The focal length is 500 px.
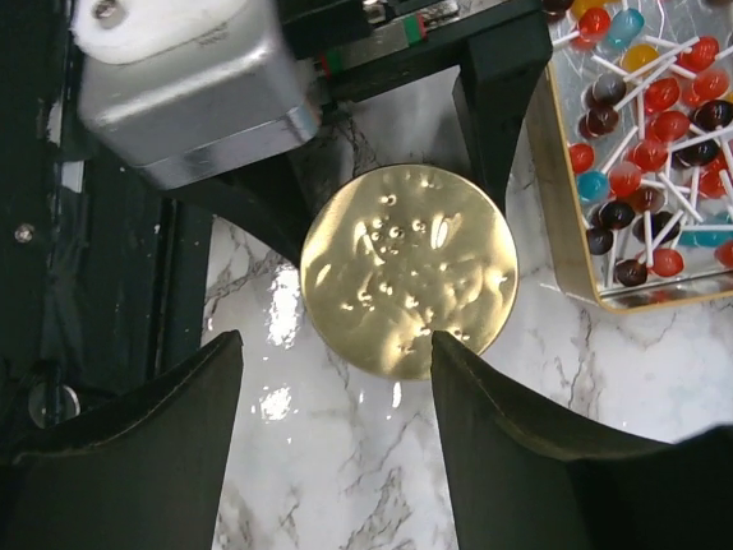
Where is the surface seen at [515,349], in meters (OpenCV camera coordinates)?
(0.075, 0.038, 0.255)

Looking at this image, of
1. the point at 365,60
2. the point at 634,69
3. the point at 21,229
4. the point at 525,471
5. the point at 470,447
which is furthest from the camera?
the point at 21,229

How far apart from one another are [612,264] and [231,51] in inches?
8.44

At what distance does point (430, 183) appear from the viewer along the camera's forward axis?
0.607 ft

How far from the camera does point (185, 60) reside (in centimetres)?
8.5

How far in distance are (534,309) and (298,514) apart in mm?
169

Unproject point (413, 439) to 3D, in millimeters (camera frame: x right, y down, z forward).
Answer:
(24, 87, 264)

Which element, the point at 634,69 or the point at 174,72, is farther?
the point at 634,69

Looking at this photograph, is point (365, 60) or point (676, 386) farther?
point (676, 386)

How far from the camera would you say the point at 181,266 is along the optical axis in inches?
10.78

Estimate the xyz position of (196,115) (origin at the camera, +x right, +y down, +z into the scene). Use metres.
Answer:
(-0.032, -0.030, 0.093)

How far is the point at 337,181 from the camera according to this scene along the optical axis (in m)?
0.257

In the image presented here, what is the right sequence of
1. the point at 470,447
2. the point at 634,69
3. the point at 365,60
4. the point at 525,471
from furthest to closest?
the point at 634,69, the point at 365,60, the point at 470,447, the point at 525,471

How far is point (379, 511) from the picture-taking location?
26.9 centimetres

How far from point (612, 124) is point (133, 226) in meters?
0.246

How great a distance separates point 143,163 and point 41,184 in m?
0.210

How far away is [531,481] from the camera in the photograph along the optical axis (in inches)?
2.53

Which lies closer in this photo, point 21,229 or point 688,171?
point 688,171

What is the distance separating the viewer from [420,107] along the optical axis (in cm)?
25.0

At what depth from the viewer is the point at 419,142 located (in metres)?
0.252

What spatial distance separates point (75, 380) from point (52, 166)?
12.0cm

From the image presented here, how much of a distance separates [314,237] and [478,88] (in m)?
0.079

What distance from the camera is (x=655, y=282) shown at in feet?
0.796
